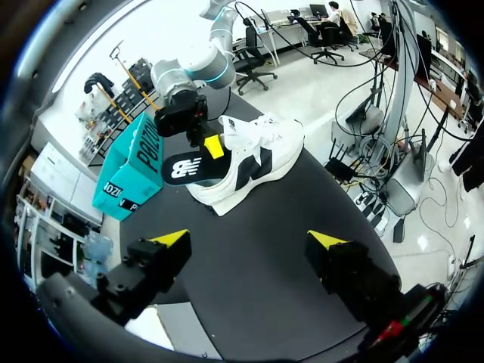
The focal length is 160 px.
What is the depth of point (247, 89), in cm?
220.0
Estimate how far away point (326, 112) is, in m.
1.414
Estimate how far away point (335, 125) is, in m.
0.892
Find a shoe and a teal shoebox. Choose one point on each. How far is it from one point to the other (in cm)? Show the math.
Shoe: at (266, 145), depth ≈ 31.5 cm
Teal shoebox: at (130, 177), depth ≈ 39.1 cm
Difference across the image ≈ 39.6 cm
Depth difference = 39.1 - 31.5 = 7.6 cm
Total distance = √(difference across the image² + depth difference²) = √(39.6² + 7.6²) = 40.3 cm
